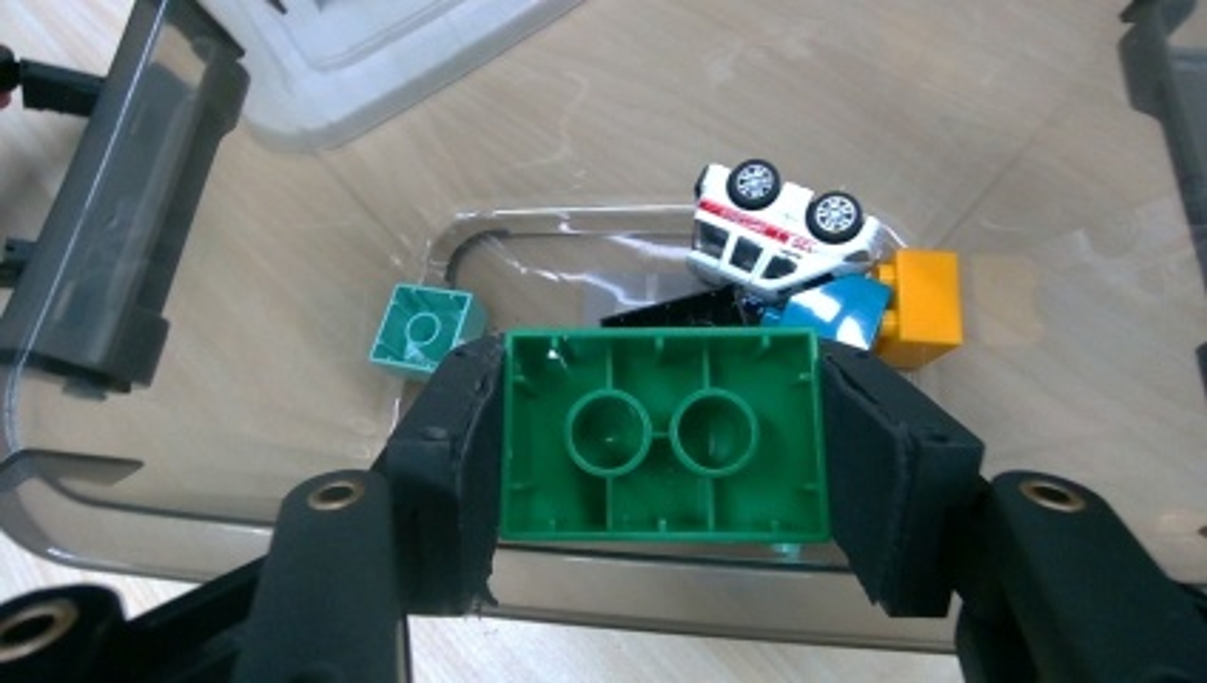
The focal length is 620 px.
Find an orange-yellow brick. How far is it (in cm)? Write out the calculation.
Pixel: (920, 305)
Endpoints: (919, 251), (919, 368)
Span in pixels = 368 - 251 = 117 px
Physical span ≈ 4.0 cm
Depth = focal length · physical span / span in pixels = 620 · 4.0 / 117 = 21.2 cm
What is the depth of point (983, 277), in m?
0.232
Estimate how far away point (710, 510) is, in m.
0.086
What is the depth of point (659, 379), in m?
0.092
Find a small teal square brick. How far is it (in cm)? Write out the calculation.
Pixel: (422, 328)
Endpoints: (412, 377), (445, 290)
Span in pixels = √((445 - 412)² + (377 - 290)²) = 93 px
Physical span ≈ 3.4 cm
Depth = focal length · physical span / span in pixels = 620 · 3.4 / 93 = 22.7 cm
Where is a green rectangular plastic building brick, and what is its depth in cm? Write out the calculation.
Pixel: (661, 433)
Endpoints: (664, 328), (664, 542)
Span in pixels = 542 - 328 = 214 px
Physical span ≈ 3.0 cm
Depth = focal length · physical span / span in pixels = 620 · 3.0 / 214 = 8.7 cm
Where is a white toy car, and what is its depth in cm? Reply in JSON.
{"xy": [781, 226], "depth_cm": 20.1}
